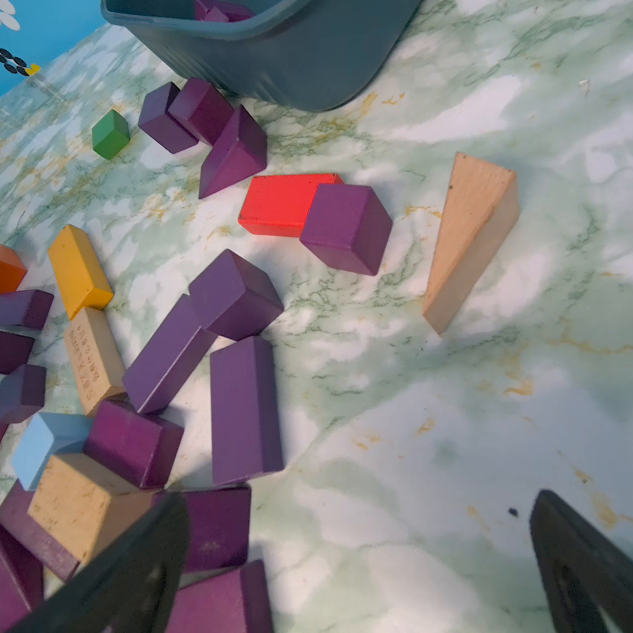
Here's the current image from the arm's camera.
Question: Would shoving the tan block at (85,506) leftward bring it closer to the middle of the picture?
Answer: no

Question: Moving a pointer leftward across the image, is the tan block at (85,506) reached after the red block at (279,199)?
Answer: yes

Question: Using top-left origin pixel coordinates, which of the tan block at (85,506) or the purple brick at (346,231) has the minimum vertical coordinate?
Answer: the purple brick

